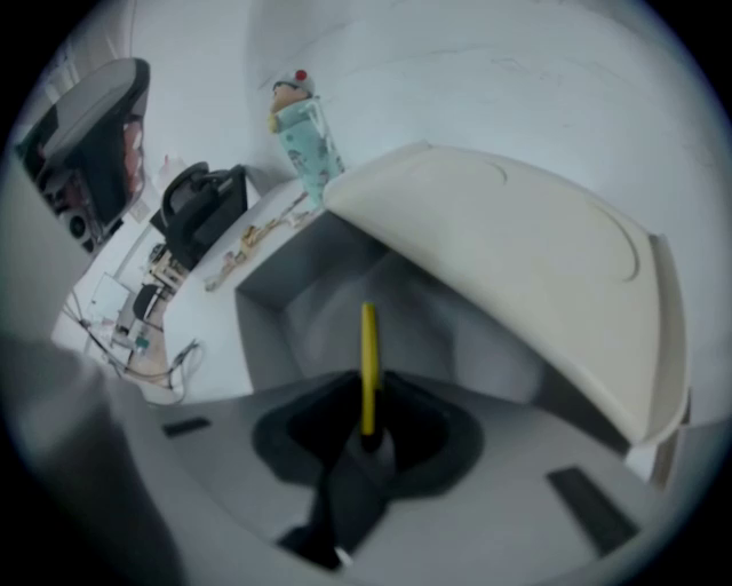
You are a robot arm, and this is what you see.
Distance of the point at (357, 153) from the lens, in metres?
Around 0.362 metres.
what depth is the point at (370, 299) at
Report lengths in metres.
I'd estimate 0.151 metres.
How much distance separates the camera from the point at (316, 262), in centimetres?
It's about 16.7 centimetres away.
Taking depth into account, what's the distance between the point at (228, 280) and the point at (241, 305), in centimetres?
approx 21.9 centimetres
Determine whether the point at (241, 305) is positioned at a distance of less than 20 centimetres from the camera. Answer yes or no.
yes
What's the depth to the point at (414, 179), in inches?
Depth: 4.7 inches.
